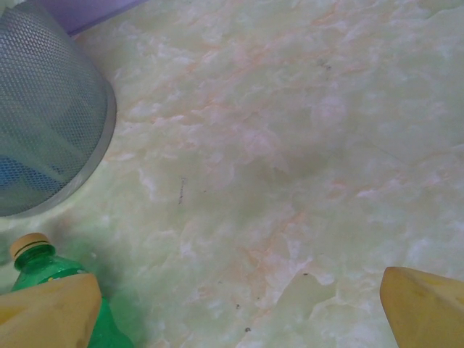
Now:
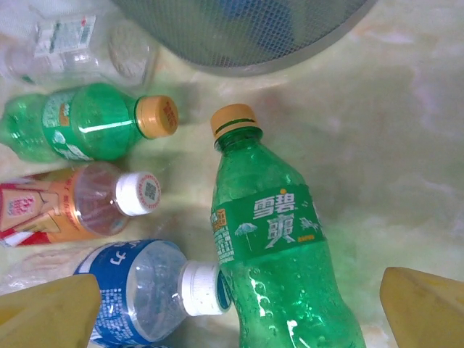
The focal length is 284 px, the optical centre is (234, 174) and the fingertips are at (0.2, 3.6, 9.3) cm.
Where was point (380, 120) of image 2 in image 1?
[130, 206]
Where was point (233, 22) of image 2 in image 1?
[7, 187]
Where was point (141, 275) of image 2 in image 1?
out of view
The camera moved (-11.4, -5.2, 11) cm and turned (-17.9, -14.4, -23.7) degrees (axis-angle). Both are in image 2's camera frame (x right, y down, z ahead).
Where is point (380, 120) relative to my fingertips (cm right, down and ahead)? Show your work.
Same point in image 1: (130, 206)
Lens distortion: small
With the camera's turn undone = (130, 206) rotated by (17.9, 14.4, 23.7) degrees = (216, 90)
Shift in x = 216 - 380 = -164 px
Pixels from centre = 216 - 234 = -18 px
Depth = (focal length * move right - pixels from centre * move ahead) / shift = (284 * (-11.4) - (-18) * 11) / (-164) = (-3237.6 - (-198)) / (-164) = -3039.6 / (-164) = 18.5 cm
Right of the camera: about 9.7 cm
Down from the camera: about -3.5 cm
From the fingertips = (right, down, depth) - fingertips = (9.7, -3.5, 18.5) - (0.2, 3.6, 9.3) = (9.5, -7.1, 9.2) cm
Between the fingers? no
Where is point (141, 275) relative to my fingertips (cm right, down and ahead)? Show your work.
Same point in image 1: out of view, so can't triangulate
Depth by eye: about 16.4 cm
Right of the camera = (x - centre x) * depth / focal length = (141 - 234) * 16.4 / 284 = -5.4 cm
Down from the camera = (y - centre y) * depth / focal length = (275 - 174) * 16.4 / 284 = 5.8 cm
From the fingertips = (right, down, depth) - fingertips = (-5.4, 5.8, 16.4) - (0.2, 3.6, 9.3) = (-5.6, 2.2, 7.1) cm
Between the fingers? no
